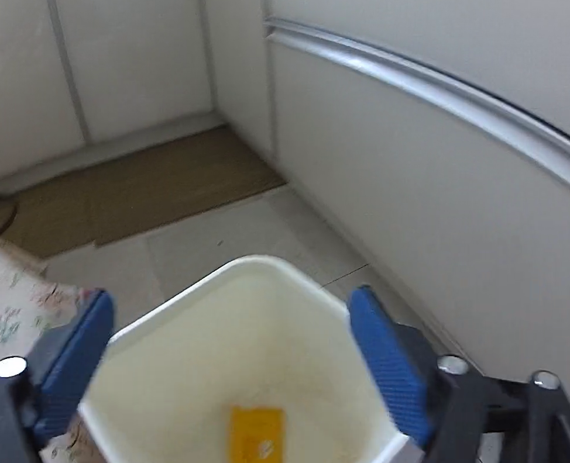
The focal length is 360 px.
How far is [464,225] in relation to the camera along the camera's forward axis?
0.375 m

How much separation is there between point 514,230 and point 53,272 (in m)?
0.806

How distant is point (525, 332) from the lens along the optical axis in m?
0.324

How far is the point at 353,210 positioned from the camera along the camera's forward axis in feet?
1.899

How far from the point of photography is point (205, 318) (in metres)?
0.336

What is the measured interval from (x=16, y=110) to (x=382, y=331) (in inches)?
40.28

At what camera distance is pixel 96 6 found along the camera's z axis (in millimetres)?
681

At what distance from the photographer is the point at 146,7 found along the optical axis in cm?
75.0

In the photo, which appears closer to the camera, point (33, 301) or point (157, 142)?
point (33, 301)

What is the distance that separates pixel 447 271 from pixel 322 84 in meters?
0.328

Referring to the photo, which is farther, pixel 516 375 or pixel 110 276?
pixel 110 276

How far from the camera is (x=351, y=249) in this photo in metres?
0.713

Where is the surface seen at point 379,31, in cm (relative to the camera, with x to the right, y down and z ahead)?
(12.0, -23.2, 37.2)

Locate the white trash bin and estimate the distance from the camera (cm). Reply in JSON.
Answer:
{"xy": [275, 276], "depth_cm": 33.9}

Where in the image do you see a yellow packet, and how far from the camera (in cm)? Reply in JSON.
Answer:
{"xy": [257, 451], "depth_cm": 40.8}

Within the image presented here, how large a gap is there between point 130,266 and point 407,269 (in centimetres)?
51.7

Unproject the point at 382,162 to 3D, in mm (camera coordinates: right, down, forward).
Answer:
(133, -90, 470)

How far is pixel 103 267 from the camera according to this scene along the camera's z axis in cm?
67.6

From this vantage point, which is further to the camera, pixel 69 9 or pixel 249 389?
pixel 69 9
